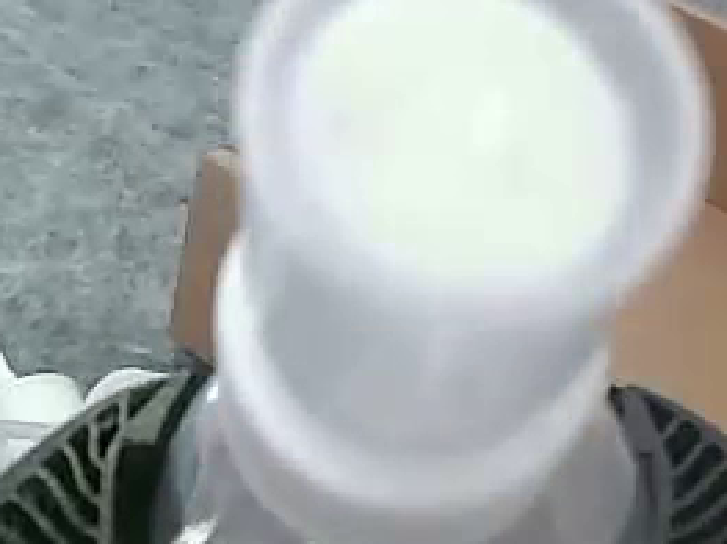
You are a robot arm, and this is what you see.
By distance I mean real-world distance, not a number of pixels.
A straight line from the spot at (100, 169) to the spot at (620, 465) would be 25cm long.
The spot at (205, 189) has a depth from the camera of 26cm.
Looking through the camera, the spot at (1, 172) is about 33cm away.
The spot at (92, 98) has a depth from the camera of 36cm.
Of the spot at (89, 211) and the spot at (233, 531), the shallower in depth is the spot at (233, 531).
